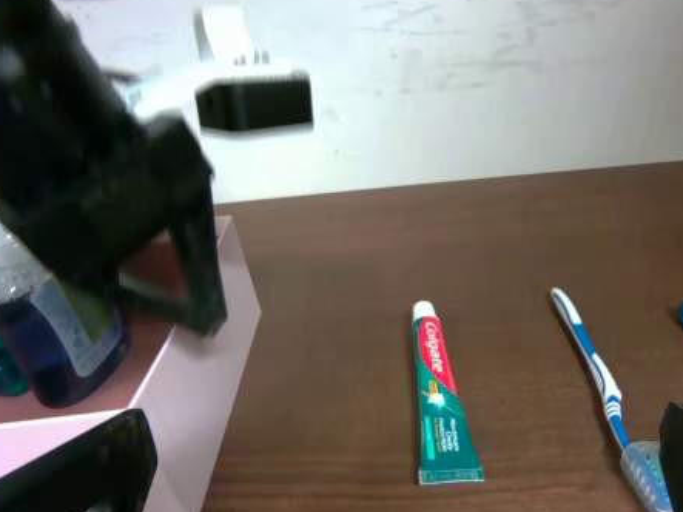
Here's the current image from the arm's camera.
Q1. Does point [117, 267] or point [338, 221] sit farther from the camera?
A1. Point [338, 221].

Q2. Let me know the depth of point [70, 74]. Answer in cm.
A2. 17.9cm.

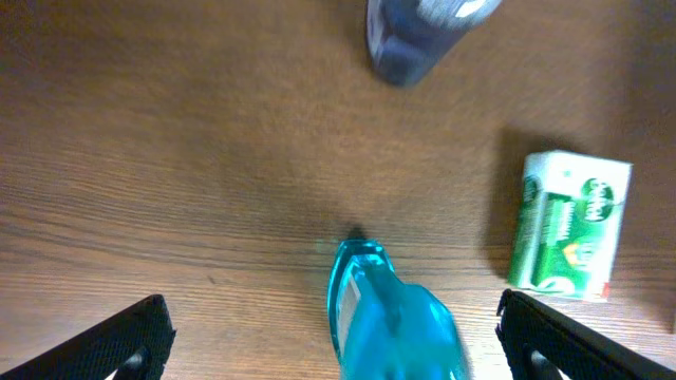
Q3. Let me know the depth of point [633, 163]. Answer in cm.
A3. 23.7cm.

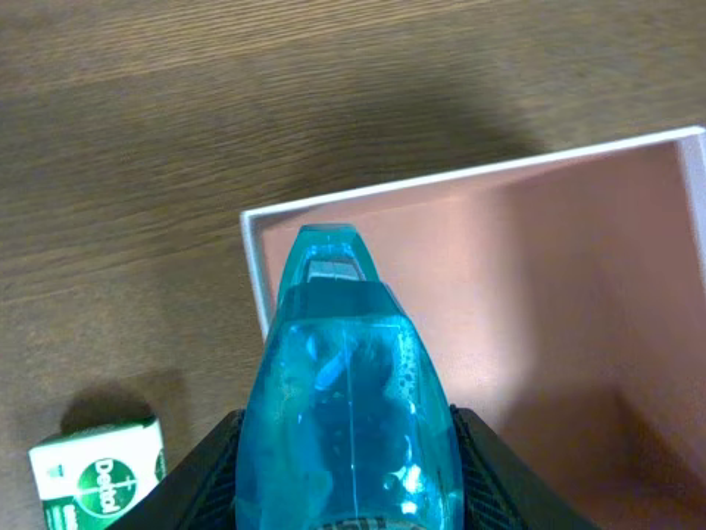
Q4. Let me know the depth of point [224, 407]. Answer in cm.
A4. 26.4cm.

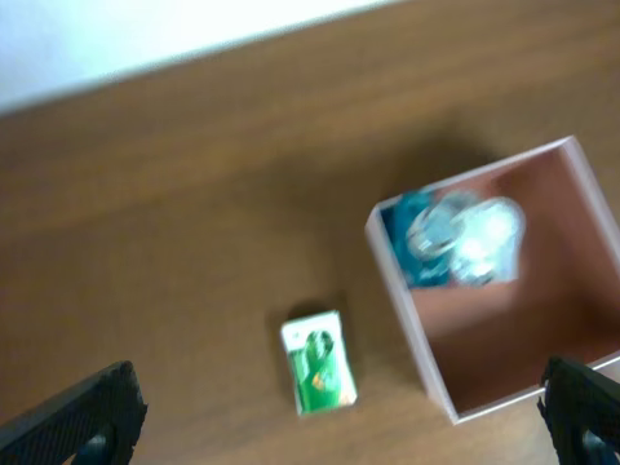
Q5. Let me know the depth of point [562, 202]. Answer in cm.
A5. 39.9cm.

